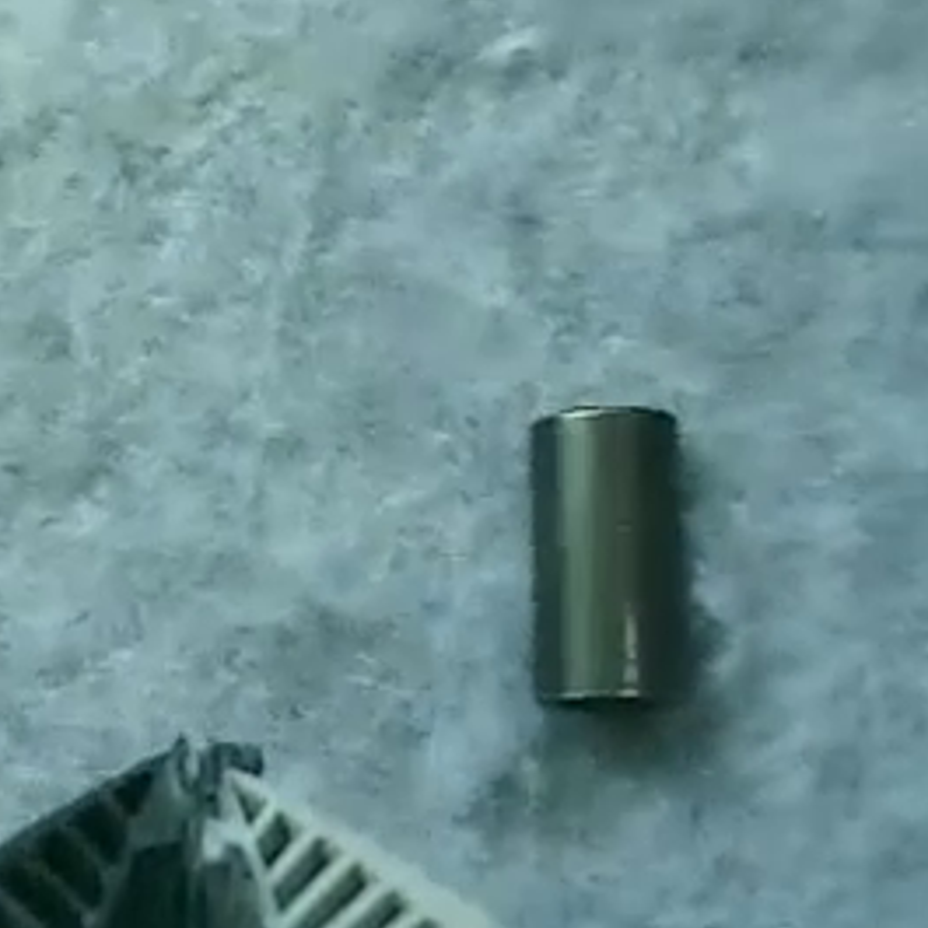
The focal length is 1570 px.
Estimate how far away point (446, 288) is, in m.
0.21
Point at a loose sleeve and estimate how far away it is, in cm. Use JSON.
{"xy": [607, 555], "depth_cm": 18.4}
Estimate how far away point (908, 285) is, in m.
0.19
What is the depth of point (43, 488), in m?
0.23
